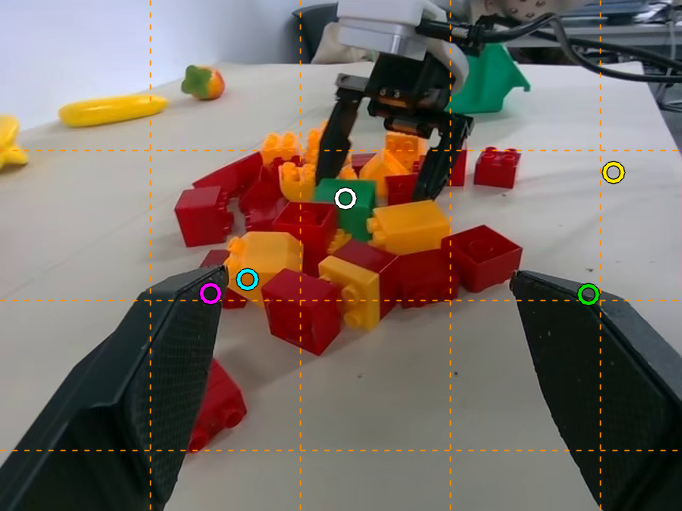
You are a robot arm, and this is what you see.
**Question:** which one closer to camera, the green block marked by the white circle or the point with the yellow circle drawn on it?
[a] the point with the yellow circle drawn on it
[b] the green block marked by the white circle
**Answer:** b

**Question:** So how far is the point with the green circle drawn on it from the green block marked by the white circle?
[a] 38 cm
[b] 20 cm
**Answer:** b

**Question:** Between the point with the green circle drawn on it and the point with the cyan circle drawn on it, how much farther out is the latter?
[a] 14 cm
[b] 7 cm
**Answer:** a

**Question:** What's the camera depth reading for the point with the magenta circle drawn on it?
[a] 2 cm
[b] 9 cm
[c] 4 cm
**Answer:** b

